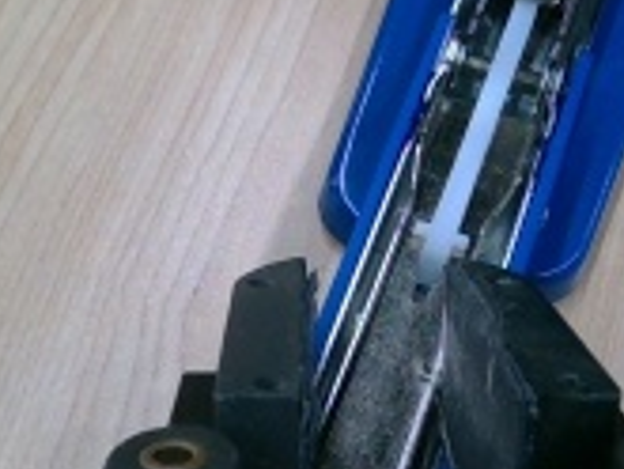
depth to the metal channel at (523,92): 5.3 inches
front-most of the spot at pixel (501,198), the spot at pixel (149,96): The spot at pixel (501,198)
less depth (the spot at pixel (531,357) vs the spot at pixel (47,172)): The spot at pixel (531,357)
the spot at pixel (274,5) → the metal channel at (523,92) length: 2.7 inches
